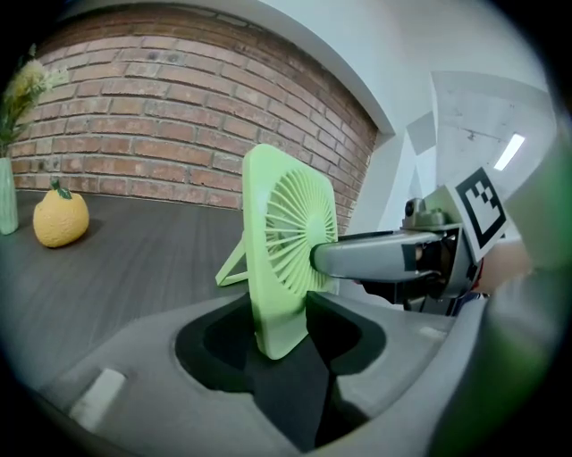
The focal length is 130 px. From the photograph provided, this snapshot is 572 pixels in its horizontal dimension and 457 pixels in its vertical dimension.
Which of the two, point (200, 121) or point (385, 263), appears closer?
point (385, 263)

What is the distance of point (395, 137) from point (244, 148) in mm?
870

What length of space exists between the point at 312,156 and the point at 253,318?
0.59 meters

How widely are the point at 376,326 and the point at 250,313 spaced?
8.2 cm

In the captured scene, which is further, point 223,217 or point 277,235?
point 223,217

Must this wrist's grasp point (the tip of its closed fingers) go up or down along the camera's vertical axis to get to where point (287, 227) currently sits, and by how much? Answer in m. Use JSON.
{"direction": "up", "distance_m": 0.053}

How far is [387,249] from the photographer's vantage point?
72mm

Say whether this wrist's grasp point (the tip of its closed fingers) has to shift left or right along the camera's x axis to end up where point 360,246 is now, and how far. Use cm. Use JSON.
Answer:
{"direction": "right", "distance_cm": 4.3}

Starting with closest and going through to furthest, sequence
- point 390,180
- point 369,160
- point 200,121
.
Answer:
1. point 200,121
2. point 390,180
3. point 369,160

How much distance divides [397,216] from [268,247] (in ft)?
3.68

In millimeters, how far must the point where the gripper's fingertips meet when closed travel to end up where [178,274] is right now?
134

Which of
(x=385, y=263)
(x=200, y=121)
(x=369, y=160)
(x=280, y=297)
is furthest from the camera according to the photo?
(x=369, y=160)

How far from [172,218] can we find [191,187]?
0.15 m

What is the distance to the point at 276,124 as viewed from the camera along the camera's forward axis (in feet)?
1.32

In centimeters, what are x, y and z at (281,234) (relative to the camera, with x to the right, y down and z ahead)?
(-0.1, 0.5, 9.2)

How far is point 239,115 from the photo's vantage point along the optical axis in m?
0.34

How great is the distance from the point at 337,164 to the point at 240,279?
672 millimetres

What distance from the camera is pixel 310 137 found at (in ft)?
1.59

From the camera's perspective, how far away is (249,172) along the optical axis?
0.09 meters

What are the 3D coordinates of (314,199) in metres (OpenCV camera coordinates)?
(0.030, -0.026, 0.128)

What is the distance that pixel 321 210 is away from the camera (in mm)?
135

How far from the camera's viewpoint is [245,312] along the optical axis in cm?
8.3

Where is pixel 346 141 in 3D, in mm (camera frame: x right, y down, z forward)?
(319, -433, 583)

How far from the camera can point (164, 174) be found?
11.80 inches

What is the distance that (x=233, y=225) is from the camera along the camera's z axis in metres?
0.32

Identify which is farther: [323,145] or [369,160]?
[369,160]

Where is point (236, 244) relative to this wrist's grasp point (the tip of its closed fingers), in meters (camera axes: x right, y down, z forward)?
(-0.096, -0.020, 0.136)
